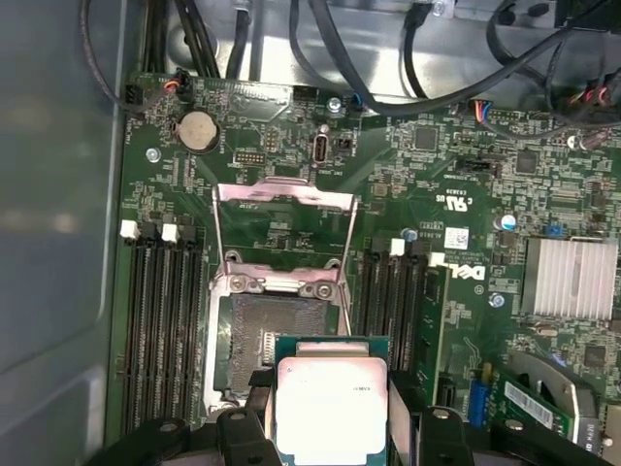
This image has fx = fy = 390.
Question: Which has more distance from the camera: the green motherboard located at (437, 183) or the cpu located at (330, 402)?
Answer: green motherboard

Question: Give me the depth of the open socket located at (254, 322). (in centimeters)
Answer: 21.0

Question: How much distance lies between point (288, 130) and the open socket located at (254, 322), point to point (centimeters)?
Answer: 10.7

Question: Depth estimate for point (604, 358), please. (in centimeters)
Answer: 21.9

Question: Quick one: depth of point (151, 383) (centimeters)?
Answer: 21.0

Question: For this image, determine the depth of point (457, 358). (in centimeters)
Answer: 21.8

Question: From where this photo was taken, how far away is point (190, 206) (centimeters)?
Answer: 20.9

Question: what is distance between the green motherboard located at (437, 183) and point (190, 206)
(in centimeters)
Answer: 13.7

